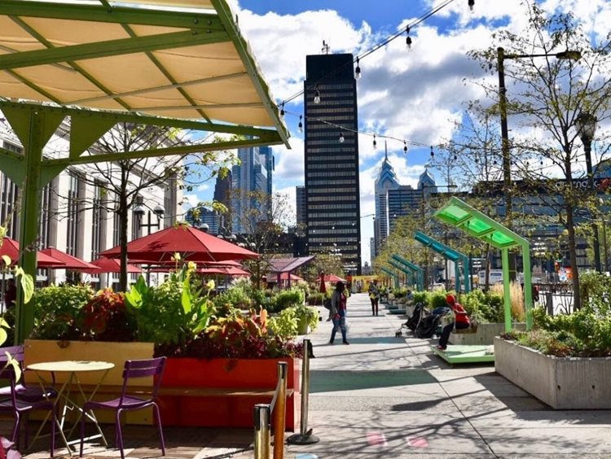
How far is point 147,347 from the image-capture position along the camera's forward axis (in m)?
6.99

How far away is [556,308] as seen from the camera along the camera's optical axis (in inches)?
858

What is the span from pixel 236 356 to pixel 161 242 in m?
5.28

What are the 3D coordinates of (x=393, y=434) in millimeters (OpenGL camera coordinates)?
(998, -2323, -6512)

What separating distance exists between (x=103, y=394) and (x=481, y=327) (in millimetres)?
10481

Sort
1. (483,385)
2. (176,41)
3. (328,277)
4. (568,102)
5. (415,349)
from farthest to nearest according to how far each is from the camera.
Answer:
(328,277) > (415,349) > (568,102) > (483,385) > (176,41)

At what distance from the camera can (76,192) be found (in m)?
36.7

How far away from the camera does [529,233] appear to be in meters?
17.2

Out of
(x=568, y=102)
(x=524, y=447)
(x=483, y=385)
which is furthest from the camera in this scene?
(x=568, y=102)

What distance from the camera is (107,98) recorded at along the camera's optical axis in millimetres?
7578

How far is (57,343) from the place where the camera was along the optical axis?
7188 millimetres

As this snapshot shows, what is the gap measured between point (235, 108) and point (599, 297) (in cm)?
795

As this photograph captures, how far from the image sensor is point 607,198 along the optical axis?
500 inches

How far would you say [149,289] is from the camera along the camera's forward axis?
736 cm

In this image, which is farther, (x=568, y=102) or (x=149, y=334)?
(x=568, y=102)

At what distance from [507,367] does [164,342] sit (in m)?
6.07

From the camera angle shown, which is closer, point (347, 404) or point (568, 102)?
point (347, 404)

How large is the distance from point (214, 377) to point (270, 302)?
15247 mm

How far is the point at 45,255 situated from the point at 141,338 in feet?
37.2

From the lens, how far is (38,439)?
623 cm

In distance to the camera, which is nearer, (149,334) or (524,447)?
(524,447)

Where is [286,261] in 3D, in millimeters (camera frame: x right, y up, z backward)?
(-1002, -1685, -30188)

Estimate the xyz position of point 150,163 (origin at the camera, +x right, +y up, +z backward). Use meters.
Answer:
(-6.22, 2.66, -23.12)
